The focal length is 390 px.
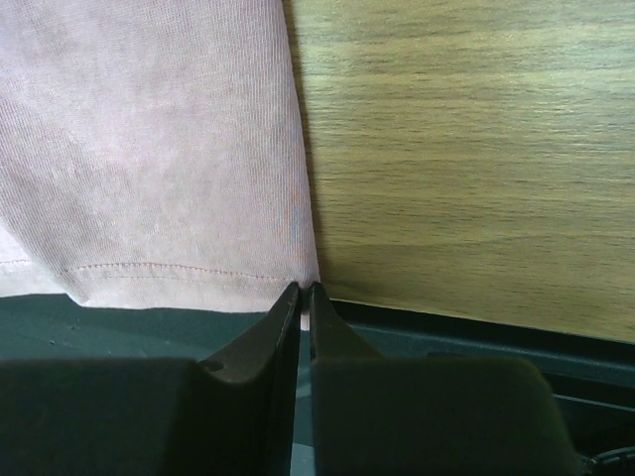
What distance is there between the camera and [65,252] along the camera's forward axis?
0.479ft

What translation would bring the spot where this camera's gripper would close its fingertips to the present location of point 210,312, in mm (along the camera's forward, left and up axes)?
(30, 44, -14)

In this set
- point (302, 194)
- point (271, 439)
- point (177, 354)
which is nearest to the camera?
point (271, 439)

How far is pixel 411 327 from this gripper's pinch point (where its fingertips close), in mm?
44

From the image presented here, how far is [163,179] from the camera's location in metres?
0.125

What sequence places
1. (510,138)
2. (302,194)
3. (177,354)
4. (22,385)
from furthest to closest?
(177,354) → (302,194) → (510,138) → (22,385)

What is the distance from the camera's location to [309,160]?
115 mm

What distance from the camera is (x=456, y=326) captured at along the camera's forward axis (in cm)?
14.6

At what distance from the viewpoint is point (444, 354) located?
6.11 inches

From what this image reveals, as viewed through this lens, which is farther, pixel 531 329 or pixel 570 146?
pixel 531 329

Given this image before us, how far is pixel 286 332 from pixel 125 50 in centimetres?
8.5

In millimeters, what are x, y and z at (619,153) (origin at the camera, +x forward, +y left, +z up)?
(92, -72, 21)

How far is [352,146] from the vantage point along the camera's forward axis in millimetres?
109

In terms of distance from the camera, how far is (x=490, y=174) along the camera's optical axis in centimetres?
10.4

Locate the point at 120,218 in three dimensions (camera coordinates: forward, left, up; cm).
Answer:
(13.7, 7.1, 0.8)

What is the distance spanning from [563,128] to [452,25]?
1.43 inches

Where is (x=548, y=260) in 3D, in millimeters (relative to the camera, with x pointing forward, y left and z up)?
(116, -69, -6)

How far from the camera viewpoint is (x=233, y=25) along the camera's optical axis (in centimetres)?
9.2

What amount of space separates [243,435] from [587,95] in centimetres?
9.9

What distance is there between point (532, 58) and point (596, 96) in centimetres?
1.7

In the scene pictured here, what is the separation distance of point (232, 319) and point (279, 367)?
0.095m

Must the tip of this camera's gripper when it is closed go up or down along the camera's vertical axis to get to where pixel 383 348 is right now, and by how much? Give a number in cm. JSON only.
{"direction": "down", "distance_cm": 2.6}

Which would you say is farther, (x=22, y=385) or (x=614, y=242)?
(x=614, y=242)

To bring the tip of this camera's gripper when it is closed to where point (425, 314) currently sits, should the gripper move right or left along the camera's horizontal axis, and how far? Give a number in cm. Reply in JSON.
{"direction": "right", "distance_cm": 4.6}

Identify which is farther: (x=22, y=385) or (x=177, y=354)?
(x=177, y=354)

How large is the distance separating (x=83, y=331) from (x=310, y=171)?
0.189 meters

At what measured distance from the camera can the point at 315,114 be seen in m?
0.106
